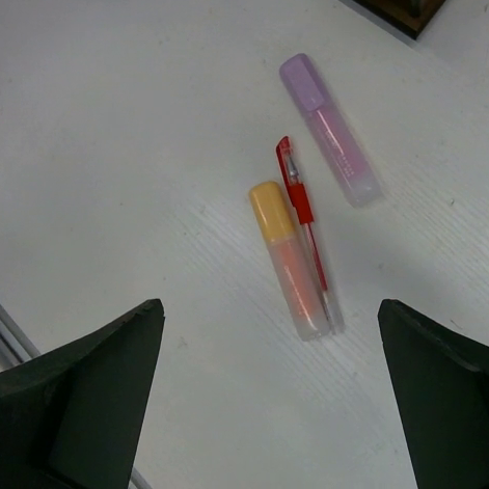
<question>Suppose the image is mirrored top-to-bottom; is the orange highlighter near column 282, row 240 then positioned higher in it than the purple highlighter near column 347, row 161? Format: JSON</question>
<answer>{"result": "yes"}</answer>
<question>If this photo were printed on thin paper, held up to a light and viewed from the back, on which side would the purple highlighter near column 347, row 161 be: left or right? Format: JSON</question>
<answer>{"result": "left"}</answer>
